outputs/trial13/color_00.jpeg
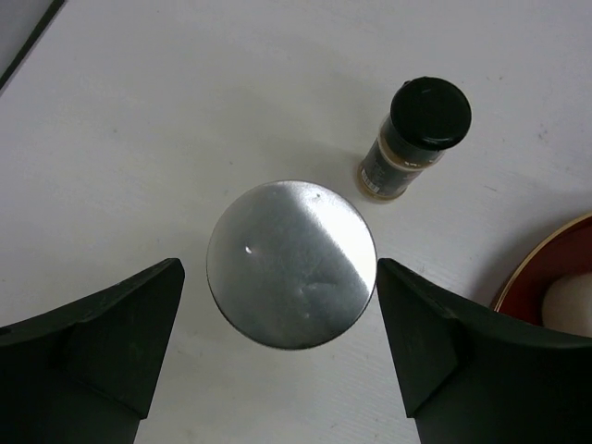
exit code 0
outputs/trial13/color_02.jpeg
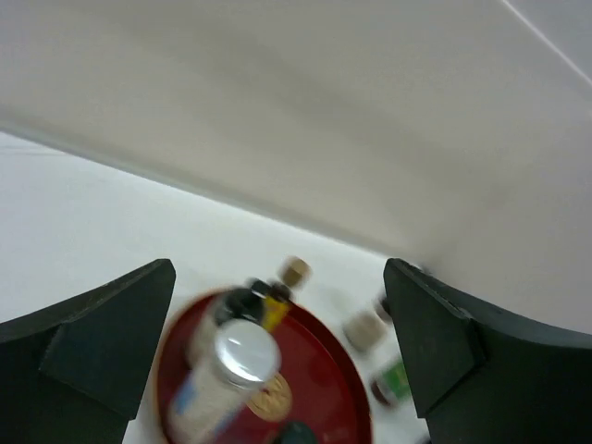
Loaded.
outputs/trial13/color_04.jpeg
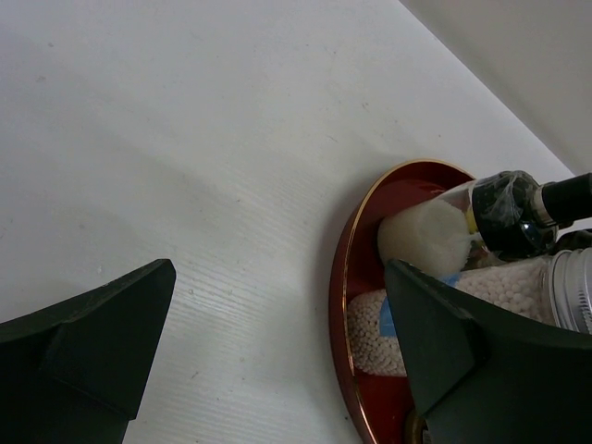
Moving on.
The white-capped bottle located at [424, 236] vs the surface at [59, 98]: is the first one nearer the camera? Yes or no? no
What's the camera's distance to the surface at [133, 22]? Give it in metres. 0.238
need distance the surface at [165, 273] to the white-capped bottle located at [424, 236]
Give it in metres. 0.187
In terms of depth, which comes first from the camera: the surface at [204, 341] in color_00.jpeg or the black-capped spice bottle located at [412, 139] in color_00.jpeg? black-capped spice bottle located at [412, 139] in color_00.jpeg
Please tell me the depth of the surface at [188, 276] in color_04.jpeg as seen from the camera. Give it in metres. 0.211
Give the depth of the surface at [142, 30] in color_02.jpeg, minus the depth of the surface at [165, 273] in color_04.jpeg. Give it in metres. 0.371
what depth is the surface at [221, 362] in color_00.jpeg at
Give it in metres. 0.253
